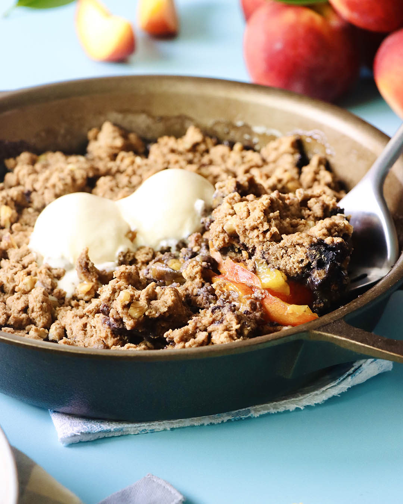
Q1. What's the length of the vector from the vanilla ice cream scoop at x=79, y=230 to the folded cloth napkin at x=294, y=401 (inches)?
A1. 6.5

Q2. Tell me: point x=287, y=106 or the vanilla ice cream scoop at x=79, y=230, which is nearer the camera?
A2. vanilla ice cream scoop at x=79, y=230

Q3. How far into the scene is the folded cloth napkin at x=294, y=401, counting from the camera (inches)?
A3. 20.8

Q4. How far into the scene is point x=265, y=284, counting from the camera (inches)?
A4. 20.7

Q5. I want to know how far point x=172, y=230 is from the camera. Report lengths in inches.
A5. 23.1

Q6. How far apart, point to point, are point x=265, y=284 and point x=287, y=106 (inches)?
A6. 7.5

